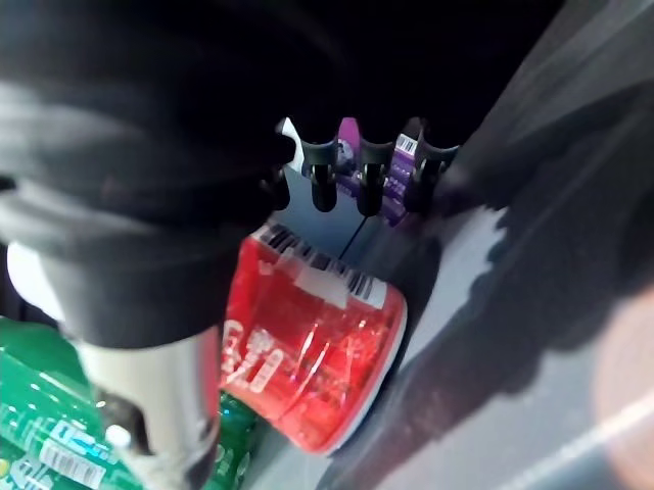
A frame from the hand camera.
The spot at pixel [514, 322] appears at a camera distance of 7 cm.
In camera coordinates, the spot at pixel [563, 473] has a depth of 5 cm.
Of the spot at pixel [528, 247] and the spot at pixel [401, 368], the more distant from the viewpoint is the spot at pixel [401, 368].
